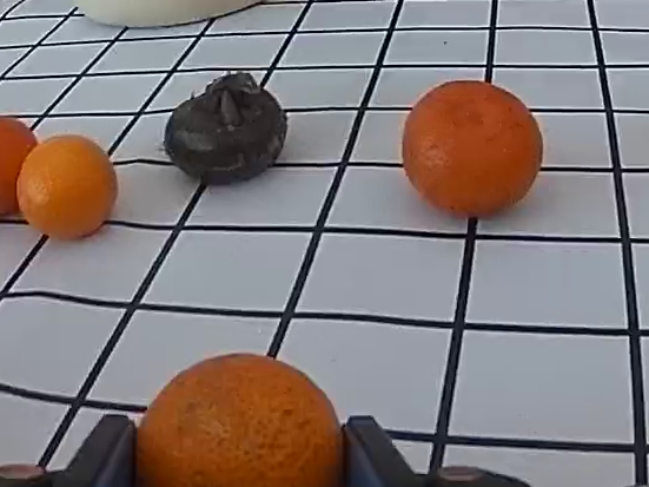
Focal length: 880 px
When handing tools across in bottom-to-top image order, which of the orange at pixel <237, 446> or the dark fruit at pixel <231, 132> passes over first?
The orange
With fake shallow focus locked on the nearest part of the scene, which of the orange at pixel <237, 446> or the dark fruit at pixel <231, 132> would look softer?
The dark fruit
